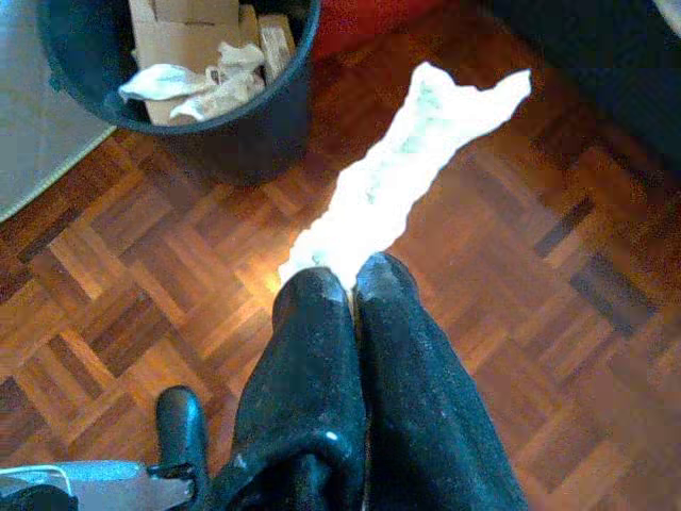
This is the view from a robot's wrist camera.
- Tell which is farther away: the white tissue at (411, 176) or the parquet floor at (129, 265).
- the parquet floor
- Camera-to-point (490, 361) range, in millimetres?
- 670 millimeters
- For this image, determine the depth of point (192, 345). In millimetres, please.
- 674 millimeters
